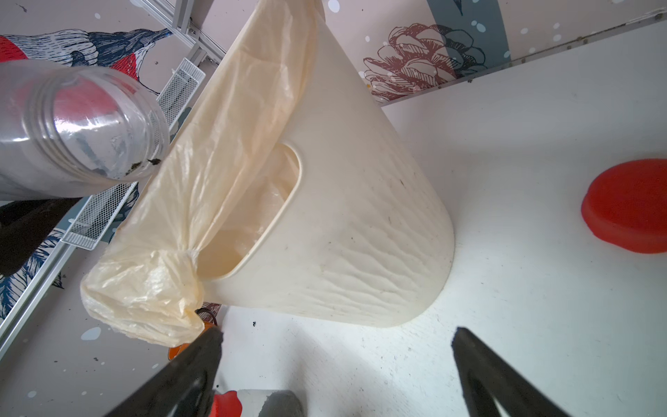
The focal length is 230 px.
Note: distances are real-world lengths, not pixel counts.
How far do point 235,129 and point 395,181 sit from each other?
132mm

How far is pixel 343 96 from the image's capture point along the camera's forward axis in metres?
0.15

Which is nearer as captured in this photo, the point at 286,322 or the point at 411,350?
the point at 411,350

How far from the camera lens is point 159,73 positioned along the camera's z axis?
2.015 feet

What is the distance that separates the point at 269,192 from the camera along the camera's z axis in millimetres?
132

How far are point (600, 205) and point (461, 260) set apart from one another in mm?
129

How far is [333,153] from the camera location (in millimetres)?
142

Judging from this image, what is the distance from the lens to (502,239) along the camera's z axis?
267mm

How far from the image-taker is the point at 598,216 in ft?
0.66

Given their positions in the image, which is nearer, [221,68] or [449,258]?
[221,68]

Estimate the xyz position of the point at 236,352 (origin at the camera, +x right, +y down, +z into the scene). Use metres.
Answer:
(-0.225, 0.312, 0.532)

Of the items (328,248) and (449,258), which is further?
(449,258)

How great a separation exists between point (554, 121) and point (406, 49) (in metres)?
0.28

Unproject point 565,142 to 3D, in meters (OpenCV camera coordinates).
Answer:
(0.260, -0.066, 0.264)

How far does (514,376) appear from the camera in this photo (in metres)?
0.07

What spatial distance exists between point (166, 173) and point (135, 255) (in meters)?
0.05

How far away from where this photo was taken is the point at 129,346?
2.026ft

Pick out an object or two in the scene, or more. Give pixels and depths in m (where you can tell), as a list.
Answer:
- bin [343,216]: 0.158 m
- loose red lid [628,206]
